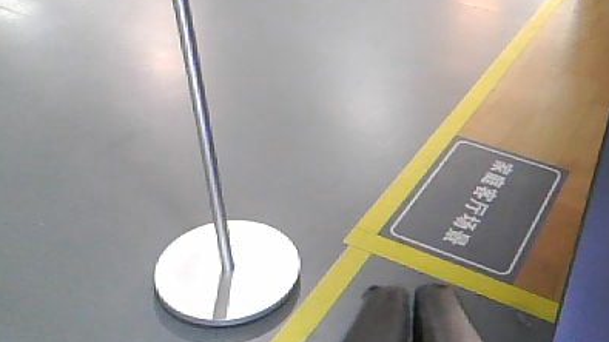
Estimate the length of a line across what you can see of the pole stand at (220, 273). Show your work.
Physical size ≈ 27.2 cm
Edges: (154, 273), (298, 273)
Size in pixels = 298 - 154 = 144 px
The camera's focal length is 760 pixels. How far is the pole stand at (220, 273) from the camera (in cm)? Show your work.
Distance = focal length · physical size / size in pixels = 760 · 27.2 / 144 = 143.6 cm
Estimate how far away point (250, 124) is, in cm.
200.1
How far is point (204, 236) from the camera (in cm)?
156.1
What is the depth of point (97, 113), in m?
2.009
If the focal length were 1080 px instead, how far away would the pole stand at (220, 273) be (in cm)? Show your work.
Distance = focal length · physical size / size in pixels = 1080 · 27.2 / 144 = 204.0 cm
